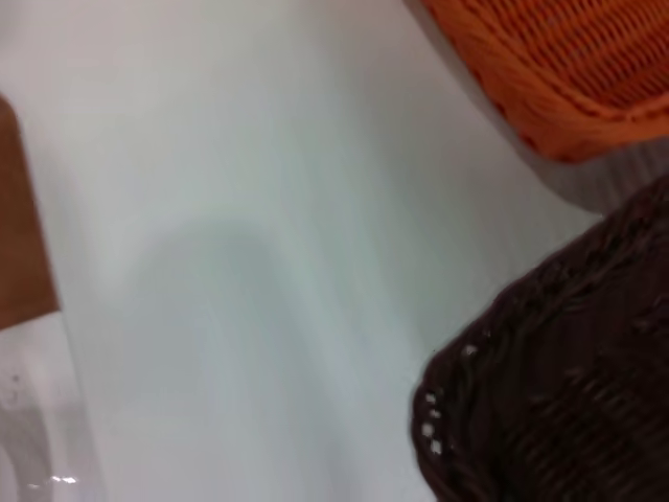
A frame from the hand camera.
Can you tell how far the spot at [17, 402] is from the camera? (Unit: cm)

30.2 centimetres.

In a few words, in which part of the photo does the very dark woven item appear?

The lower right

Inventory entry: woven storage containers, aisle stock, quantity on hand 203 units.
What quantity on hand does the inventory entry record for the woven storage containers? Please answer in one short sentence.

The entry records a quantity of 203 units on hand.

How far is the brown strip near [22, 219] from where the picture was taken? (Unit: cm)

32.9 centimetres.

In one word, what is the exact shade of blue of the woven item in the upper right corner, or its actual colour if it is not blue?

Orange

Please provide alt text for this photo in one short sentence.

Parts of two woven baskets are seen beside a pale, smooth surface.

